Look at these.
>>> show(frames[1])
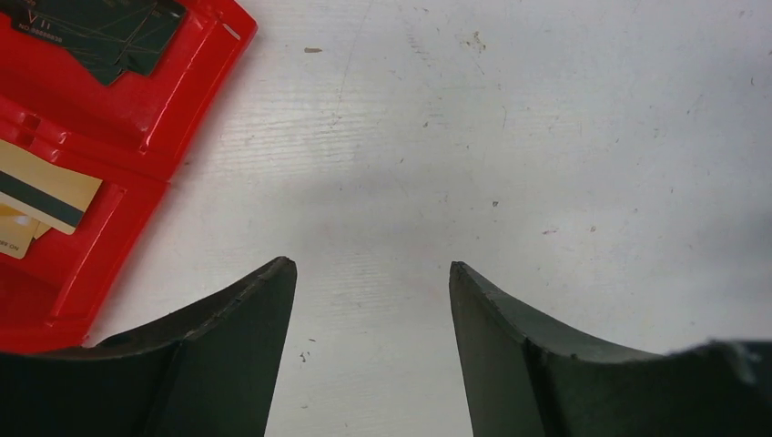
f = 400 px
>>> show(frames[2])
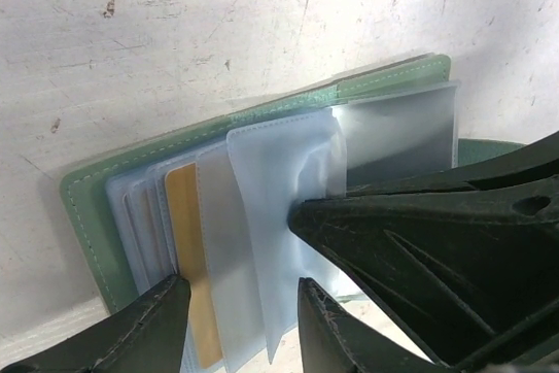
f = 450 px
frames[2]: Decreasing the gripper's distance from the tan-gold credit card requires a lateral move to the left.
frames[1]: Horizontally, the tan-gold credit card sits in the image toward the left.
